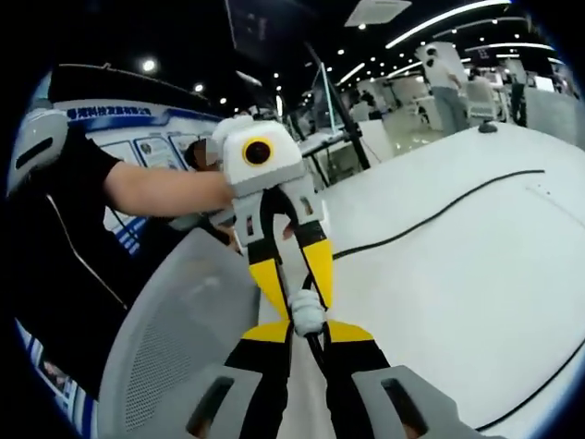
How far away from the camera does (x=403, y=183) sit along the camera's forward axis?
40.8cm

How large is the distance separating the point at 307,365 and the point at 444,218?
295mm

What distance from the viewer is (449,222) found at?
0.236 m

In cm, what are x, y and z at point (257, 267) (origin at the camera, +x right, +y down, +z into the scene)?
(-2.7, 3.6, 14.3)

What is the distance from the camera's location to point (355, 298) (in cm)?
23.0

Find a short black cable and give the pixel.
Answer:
[317,347]

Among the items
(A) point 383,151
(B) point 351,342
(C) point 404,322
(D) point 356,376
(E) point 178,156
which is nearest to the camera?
(D) point 356,376

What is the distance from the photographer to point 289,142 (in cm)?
17.1

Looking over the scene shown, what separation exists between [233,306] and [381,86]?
6.122 metres

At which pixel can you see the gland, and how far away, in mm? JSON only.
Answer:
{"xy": [308, 312], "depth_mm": 107}

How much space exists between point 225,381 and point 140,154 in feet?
8.251

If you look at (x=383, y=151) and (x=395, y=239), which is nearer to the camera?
(x=395, y=239)

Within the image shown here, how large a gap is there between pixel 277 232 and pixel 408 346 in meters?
0.420

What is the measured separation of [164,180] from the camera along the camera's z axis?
27.5 centimetres

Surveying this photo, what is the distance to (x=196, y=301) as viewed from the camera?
259 millimetres

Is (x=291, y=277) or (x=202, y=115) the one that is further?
(x=202, y=115)

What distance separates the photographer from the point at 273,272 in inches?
5.40

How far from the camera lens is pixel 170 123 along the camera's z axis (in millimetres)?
2328

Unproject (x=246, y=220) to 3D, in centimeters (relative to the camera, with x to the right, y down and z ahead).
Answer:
(-4.3, 0.1, 18.0)
